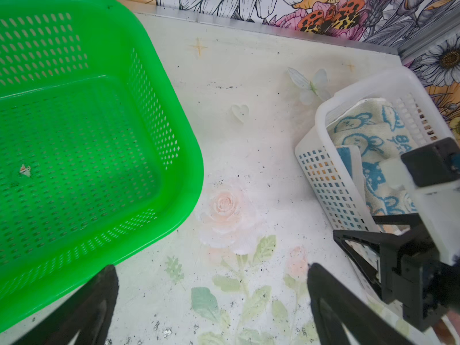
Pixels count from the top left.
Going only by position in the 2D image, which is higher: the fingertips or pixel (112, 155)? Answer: pixel (112, 155)
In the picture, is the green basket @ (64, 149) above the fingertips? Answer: yes
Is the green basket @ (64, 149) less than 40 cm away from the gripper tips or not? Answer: yes
